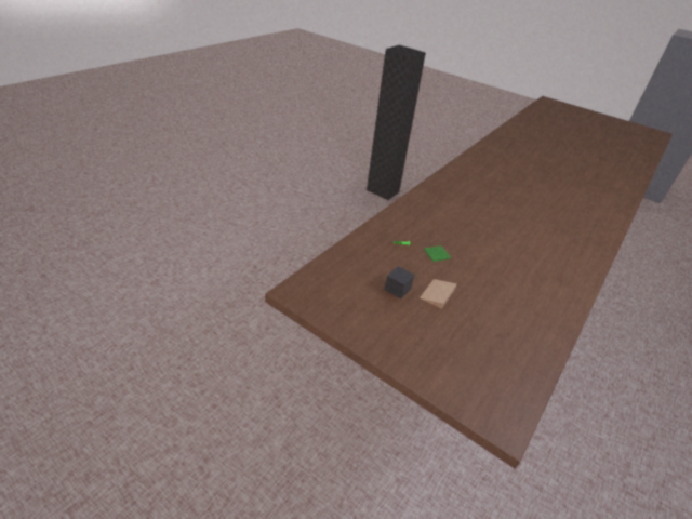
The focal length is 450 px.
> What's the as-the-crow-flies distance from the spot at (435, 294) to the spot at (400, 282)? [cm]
9.5
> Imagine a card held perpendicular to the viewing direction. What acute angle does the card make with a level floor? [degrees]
51
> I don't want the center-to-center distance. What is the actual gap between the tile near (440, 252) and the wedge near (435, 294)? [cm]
6.6
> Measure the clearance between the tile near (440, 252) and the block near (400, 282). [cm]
12.5
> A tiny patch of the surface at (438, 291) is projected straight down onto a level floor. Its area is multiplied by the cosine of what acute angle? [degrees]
16
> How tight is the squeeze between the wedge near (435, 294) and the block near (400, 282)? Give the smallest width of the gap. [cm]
2.8
